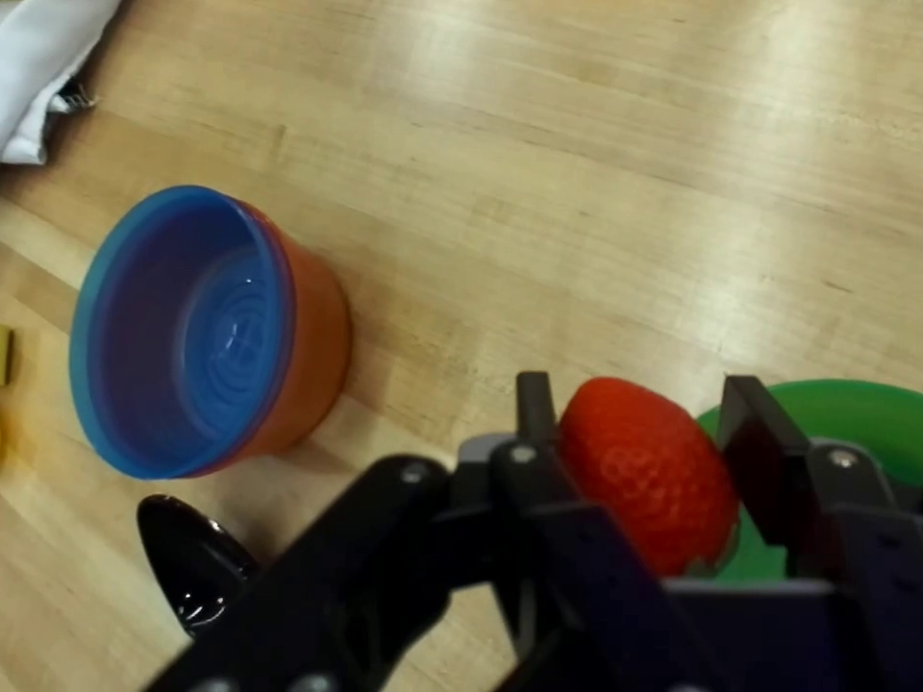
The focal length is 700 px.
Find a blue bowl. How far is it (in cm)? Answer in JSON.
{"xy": [232, 347], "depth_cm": 32.5}
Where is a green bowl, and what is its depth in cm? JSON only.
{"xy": [910, 412], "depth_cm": 18.2}
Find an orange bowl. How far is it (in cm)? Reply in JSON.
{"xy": [323, 355], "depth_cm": 29.0}
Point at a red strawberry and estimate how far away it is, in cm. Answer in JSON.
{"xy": [650, 472], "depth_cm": 14.5}
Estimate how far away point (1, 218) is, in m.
0.462
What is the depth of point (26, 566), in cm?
40.0
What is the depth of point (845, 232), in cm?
23.3
